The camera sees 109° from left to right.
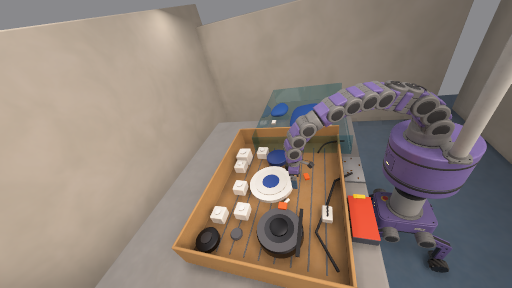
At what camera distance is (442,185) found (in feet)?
2.798

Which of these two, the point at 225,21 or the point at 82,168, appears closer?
the point at 82,168

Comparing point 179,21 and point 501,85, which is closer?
point 501,85

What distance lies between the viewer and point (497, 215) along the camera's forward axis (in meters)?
1.419

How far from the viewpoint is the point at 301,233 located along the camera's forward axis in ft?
2.796

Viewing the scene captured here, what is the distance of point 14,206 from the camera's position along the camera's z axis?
1020mm

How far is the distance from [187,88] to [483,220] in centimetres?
304.9

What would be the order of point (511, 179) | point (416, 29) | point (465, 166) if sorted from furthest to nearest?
1. point (416, 29)
2. point (511, 179)
3. point (465, 166)

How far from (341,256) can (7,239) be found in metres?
1.723

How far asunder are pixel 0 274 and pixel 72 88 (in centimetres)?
110.8

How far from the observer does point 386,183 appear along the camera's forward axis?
1.833m

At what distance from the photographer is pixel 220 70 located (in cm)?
276.7

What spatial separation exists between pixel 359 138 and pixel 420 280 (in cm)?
156.9

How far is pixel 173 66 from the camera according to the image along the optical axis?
2.121 metres

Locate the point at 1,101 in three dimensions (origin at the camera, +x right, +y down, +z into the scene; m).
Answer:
(-1.351, -0.226, 0.981)

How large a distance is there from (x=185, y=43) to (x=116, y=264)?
7.602ft

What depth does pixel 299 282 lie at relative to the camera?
0.677 m

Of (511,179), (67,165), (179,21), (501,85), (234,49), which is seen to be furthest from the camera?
(234,49)

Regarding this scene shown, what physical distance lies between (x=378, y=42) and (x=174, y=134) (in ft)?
8.286

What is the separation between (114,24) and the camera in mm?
1520

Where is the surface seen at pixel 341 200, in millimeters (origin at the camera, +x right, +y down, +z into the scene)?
(466, 308, 1009)

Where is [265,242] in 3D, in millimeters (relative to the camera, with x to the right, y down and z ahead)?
(44, 457, 858)

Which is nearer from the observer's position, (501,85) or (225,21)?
(501,85)
